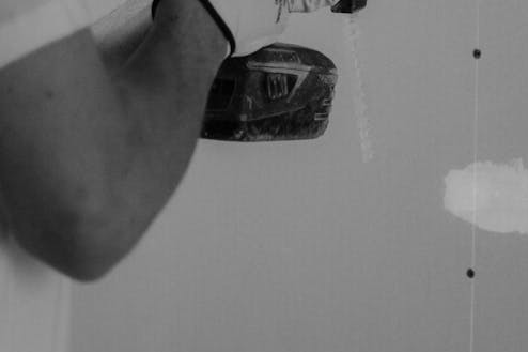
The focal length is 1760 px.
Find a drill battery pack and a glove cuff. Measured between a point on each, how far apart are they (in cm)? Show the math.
Drill battery pack: pixel (272, 95), depth ≈ 152.8 cm
Glove cuff: pixel (203, 3), depth ≈ 121.7 cm
Offset in the image plane ≈ 6.4 cm
Depth offset = 152.8 - 121.7 = 31.1 cm
Distance = √(offset in the image plane² + depth offset²) = √(6.4² + 31.1²) = 31.8 cm
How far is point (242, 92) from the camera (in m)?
1.497
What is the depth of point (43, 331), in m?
1.244
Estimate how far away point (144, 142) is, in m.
1.110
